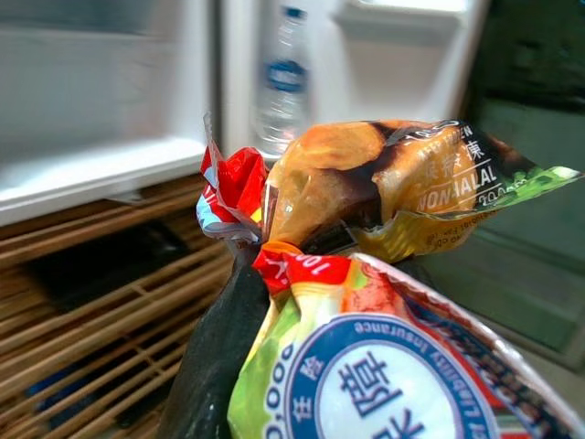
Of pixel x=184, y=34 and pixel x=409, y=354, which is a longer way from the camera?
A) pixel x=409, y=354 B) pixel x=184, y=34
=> B) pixel x=184, y=34
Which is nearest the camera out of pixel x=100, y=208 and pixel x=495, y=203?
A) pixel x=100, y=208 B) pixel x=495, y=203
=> B) pixel x=495, y=203
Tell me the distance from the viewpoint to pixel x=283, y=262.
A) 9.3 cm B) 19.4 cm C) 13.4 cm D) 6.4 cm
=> D) 6.4 cm
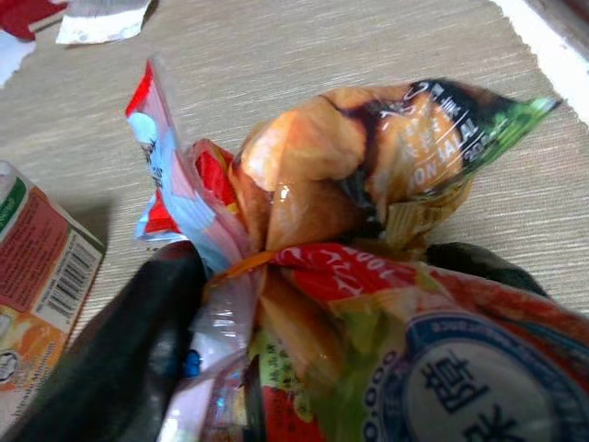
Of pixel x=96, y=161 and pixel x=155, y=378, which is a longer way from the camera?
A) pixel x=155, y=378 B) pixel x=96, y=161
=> B) pixel x=96, y=161
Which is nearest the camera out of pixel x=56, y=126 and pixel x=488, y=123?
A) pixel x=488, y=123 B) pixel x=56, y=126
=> A) pixel x=488, y=123
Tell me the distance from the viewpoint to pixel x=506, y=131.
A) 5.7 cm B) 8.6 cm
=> B) 8.6 cm
